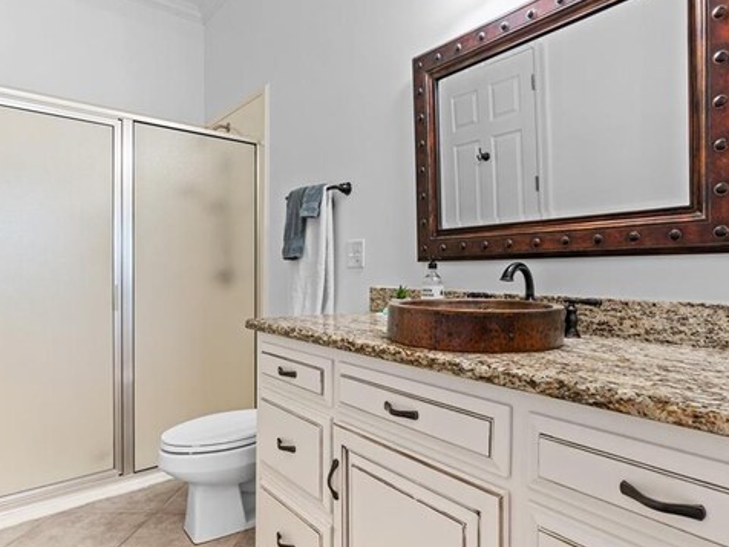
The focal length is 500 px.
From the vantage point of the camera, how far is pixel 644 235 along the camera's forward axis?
112 cm

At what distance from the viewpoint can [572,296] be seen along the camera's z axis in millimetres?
1291

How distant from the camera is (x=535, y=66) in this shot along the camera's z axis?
135 centimetres

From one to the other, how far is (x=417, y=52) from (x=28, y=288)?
189 centimetres

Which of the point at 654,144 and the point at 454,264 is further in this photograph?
the point at 454,264

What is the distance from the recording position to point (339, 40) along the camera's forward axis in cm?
215

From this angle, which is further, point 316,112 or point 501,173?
point 316,112

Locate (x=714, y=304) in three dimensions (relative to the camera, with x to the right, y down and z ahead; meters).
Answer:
(0.73, 0.06, 1.01)

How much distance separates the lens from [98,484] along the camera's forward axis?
239 centimetres

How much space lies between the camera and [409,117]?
1.79 m

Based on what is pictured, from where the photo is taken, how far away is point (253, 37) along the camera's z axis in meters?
2.84

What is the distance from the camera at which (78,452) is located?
7.77ft

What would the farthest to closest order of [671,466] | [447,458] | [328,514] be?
[328,514] → [447,458] → [671,466]

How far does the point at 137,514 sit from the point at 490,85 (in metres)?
2.16

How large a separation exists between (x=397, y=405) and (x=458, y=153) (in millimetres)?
889

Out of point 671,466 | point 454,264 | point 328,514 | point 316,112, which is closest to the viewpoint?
point 671,466

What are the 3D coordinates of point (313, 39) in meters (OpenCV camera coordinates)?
(-0.23, -1.09, 2.33)

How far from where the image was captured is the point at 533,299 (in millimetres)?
1273

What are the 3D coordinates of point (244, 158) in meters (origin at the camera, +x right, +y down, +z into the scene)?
(-0.66, -0.64, 2.83)

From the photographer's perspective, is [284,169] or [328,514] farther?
[284,169]

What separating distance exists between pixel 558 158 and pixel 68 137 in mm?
2135

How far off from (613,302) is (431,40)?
1088 mm

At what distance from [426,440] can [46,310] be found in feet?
6.56
